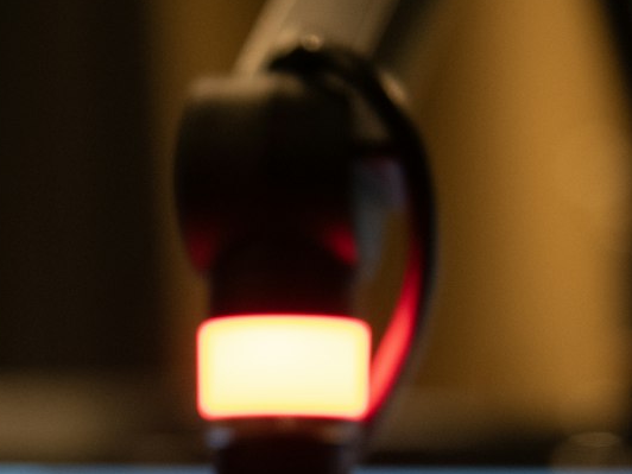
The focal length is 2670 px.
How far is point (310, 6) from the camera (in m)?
0.575
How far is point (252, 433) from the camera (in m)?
0.552
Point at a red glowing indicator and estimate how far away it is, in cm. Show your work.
Pixel: (283, 367)
Edge pixels: (197, 367), (368, 366)
Span in the image = √((368 − 197)² + (367 − 366)²) = 171 px
Actual span ≈ 3.5 cm
Distance = focal length × actual span / span in the image = 2670 × 3.5 / 171 = 54.6 cm
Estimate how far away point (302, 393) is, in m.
0.545
